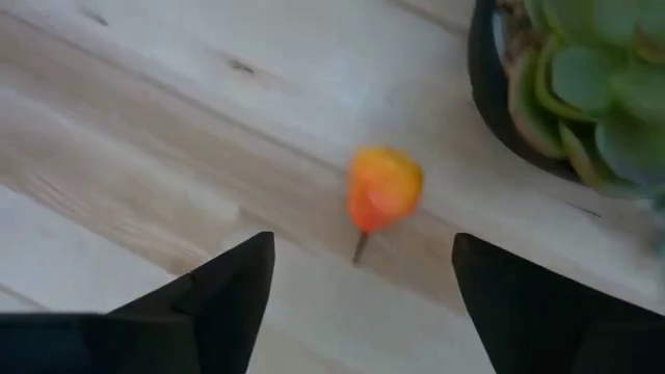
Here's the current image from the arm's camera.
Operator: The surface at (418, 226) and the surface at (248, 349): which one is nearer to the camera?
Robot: surface at (248, 349)
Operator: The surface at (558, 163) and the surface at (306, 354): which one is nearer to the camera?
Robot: surface at (558, 163)
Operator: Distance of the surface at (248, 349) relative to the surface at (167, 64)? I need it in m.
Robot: 0.138
